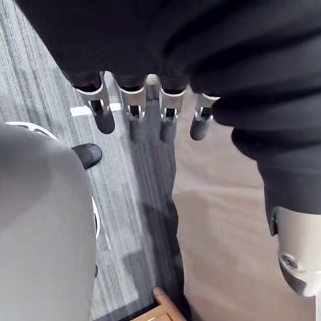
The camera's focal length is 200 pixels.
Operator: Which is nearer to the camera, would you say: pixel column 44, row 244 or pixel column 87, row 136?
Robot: pixel column 44, row 244
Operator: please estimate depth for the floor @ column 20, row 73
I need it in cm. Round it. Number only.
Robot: 56
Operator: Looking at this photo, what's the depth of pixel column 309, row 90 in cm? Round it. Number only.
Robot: 5
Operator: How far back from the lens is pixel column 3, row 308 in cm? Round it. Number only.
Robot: 10
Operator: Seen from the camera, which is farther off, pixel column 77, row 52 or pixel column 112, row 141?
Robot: pixel column 112, row 141
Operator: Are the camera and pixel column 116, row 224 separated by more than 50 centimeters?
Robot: Yes.
